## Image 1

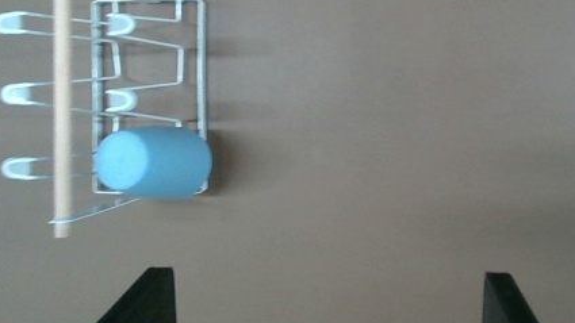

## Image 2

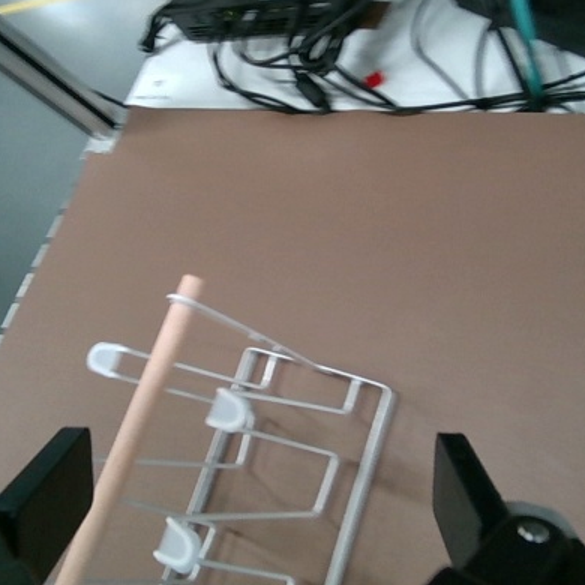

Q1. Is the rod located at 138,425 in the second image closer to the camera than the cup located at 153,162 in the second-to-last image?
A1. Yes.

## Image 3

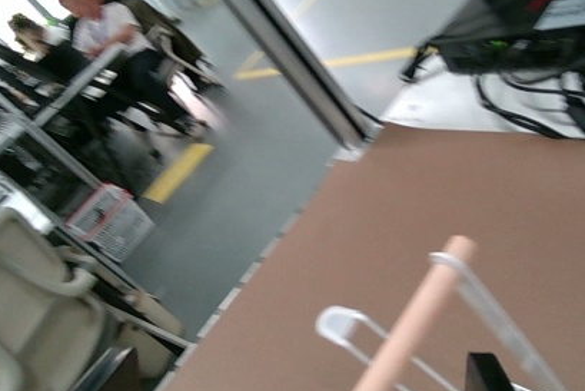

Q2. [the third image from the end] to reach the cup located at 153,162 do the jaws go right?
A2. No.

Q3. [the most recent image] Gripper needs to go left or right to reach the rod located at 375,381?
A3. Right.

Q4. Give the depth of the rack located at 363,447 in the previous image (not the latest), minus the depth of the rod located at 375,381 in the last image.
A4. 18.2 cm.

